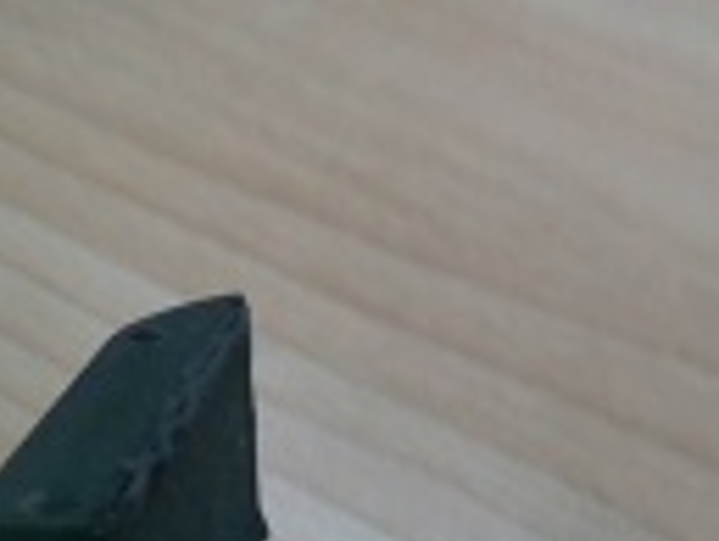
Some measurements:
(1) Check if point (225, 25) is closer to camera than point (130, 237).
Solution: No
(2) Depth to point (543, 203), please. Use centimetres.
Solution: 18.5
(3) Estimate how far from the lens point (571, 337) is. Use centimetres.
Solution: 16.6
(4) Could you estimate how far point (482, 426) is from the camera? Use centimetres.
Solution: 15.8
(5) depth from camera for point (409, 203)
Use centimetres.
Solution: 18.9
